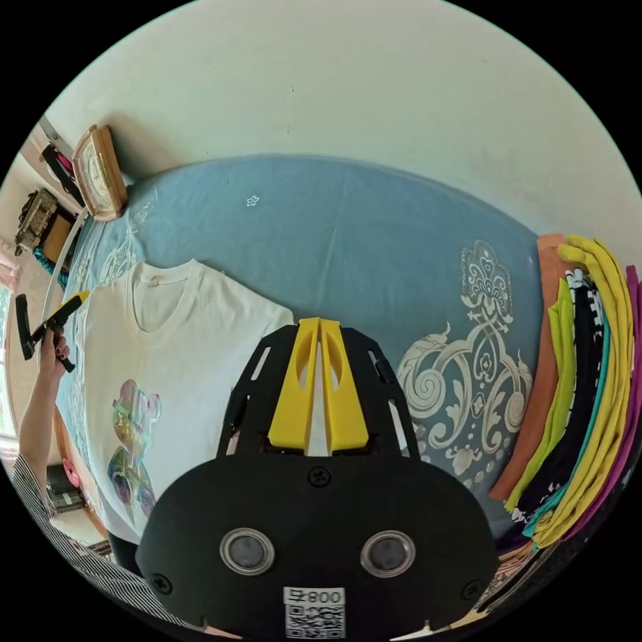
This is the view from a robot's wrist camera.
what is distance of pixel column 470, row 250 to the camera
Estimated at 311 mm.

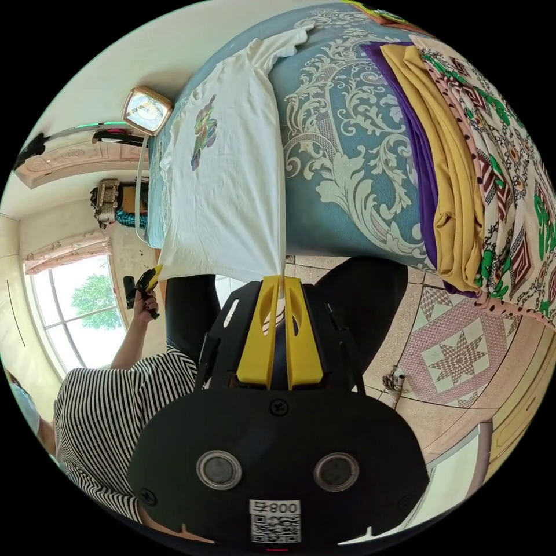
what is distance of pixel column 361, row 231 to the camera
Estimated at 219 mm.

